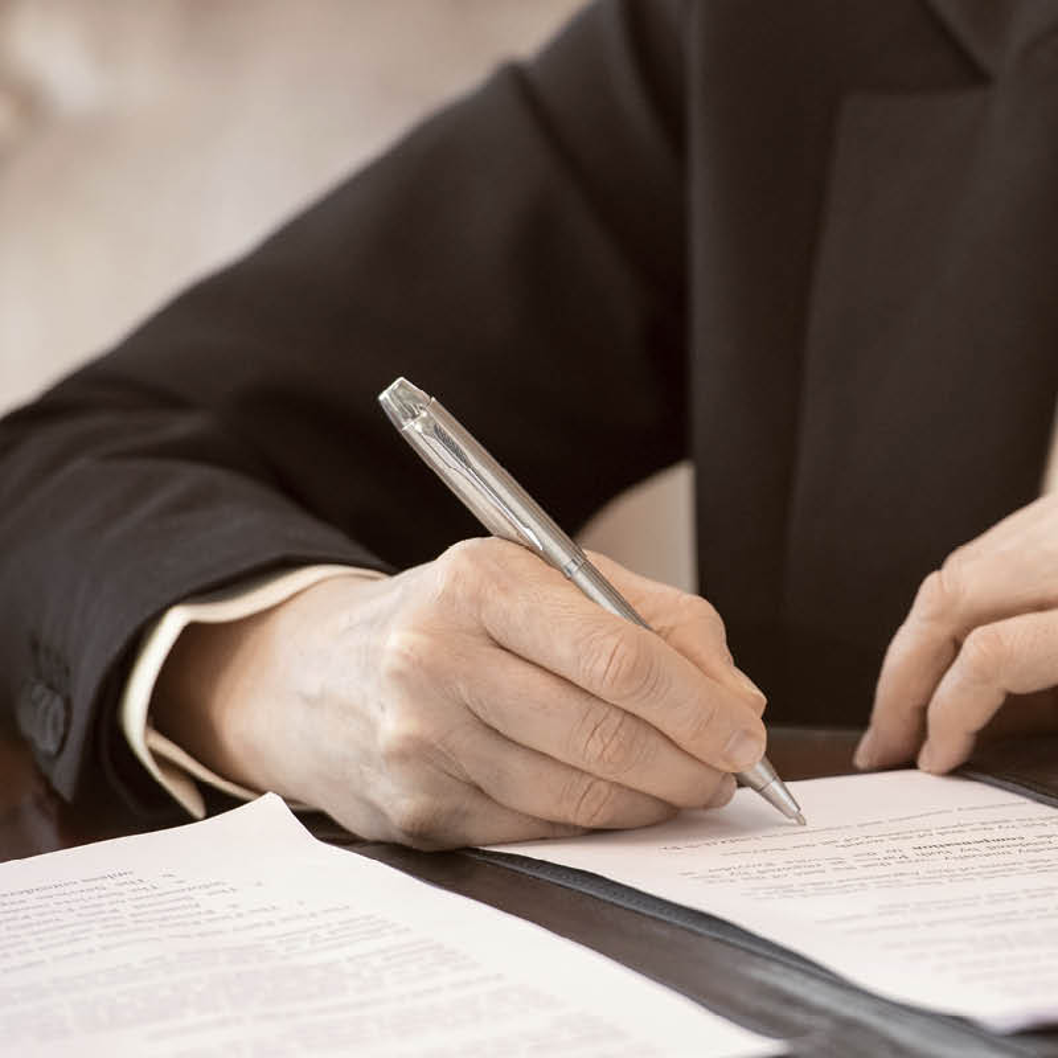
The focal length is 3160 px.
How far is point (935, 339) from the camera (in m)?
0.950
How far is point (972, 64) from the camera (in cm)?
97.7
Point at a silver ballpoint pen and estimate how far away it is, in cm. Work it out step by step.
Pixel: (529, 527)
Edge pixels: (392, 384), (804, 820)
Size in the image = sqrt((804 - 392)**2 + (820 - 384)**2) = 600 px
True size ~ 13.0 cm
Distance = focal length * true size / size in the image = 3160 * 13.0 / 600 = 68.5 cm
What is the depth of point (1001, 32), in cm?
96.8
